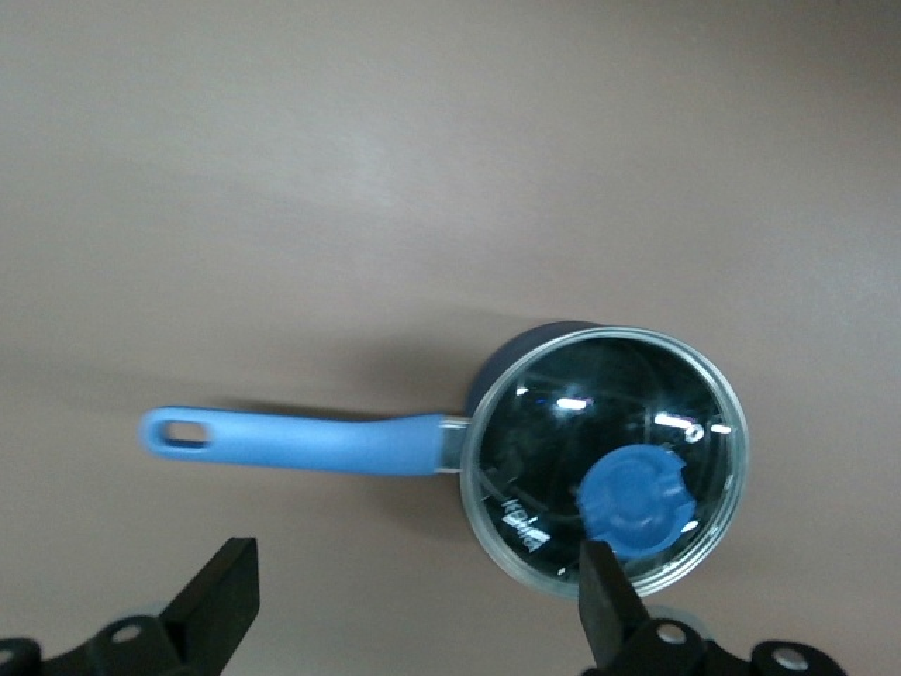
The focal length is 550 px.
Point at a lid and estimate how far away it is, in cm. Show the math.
Location: (608, 437)
Edges: (463, 461), (745, 461)
Apparent span = 745 - 463 = 282 px
Actual span ≈ 17.9 cm
Distance from the camera = focal length × actual span / apparent span = 550 × 17.9 / 282 = 34.9 cm
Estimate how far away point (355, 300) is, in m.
0.390
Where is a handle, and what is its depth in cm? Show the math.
Location: (401, 447)
Edges: (139, 437), (442, 445)
Apparent span = √((442 - 139)² + (445 - 437)²) = 303 px
Actual span ≈ 16.6 cm
Distance from the camera = focal length × actual span / apparent span = 550 × 16.6 / 303 = 30.1 cm
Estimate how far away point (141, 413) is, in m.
0.392
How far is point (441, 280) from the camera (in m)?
0.392
